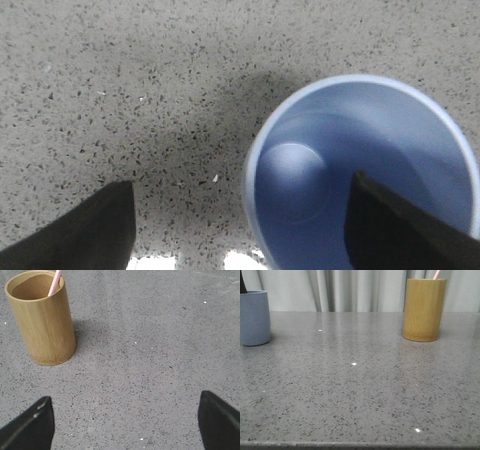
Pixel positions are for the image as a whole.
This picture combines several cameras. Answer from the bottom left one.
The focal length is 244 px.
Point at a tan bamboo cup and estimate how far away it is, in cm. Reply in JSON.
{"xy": [42, 319], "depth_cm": 32.9}
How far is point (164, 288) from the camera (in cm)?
57.9
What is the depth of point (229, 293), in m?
0.57
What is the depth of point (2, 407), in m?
0.35
